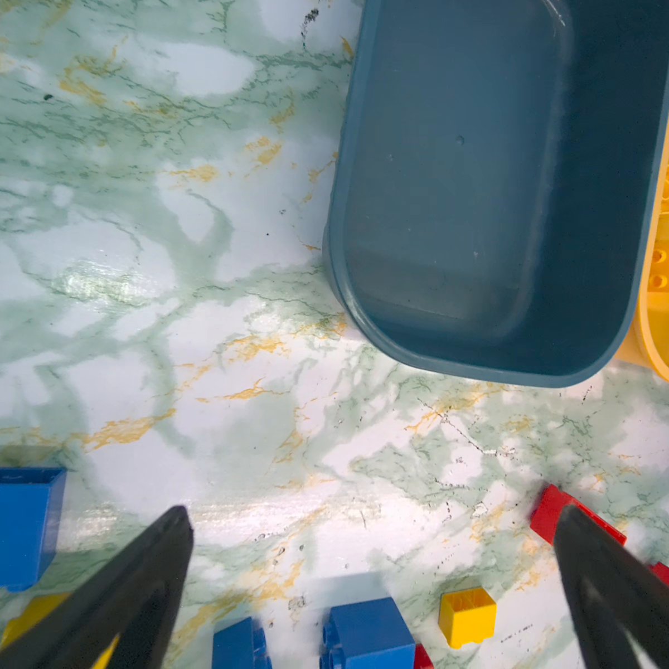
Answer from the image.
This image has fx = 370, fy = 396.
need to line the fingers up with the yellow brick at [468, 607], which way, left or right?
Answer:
right
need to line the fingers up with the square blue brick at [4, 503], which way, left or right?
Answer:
left
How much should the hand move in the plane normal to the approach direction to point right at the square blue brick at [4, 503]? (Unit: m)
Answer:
left by 0.144 metres; down by 0.042 metres
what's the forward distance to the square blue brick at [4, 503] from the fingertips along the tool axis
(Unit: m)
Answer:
0.041 metres
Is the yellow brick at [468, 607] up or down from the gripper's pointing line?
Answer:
down
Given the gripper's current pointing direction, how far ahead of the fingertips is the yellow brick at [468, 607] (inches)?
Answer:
2.7 inches
